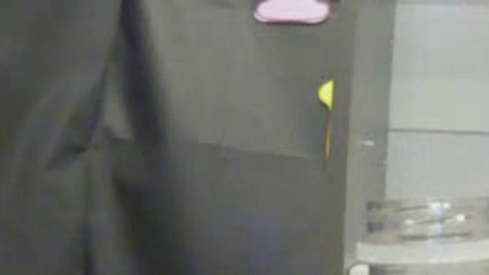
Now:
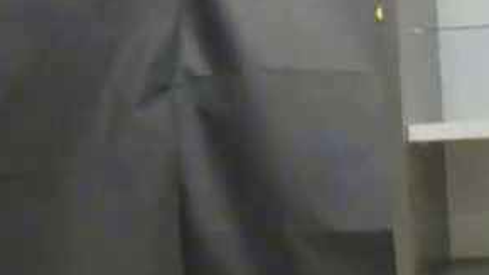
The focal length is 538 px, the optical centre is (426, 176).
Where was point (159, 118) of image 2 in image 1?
[70, 183]
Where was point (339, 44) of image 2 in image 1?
[273, 124]
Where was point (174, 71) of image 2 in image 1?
[93, 131]
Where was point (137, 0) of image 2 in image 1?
[67, 44]
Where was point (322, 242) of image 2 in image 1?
out of view
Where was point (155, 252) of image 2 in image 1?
out of view
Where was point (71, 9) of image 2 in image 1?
out of view
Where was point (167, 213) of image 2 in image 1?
out of view
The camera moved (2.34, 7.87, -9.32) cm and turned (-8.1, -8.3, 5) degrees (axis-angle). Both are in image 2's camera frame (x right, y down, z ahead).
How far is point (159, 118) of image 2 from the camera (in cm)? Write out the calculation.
Match in image 1: (70, 183)
Lens distortion: too large to triangulate
Depth: about 119.2 cm
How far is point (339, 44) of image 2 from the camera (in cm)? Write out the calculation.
Match in image 1: (273, 124)
Lens distortion: too large to triangulate
Depth: about 127.0 cm
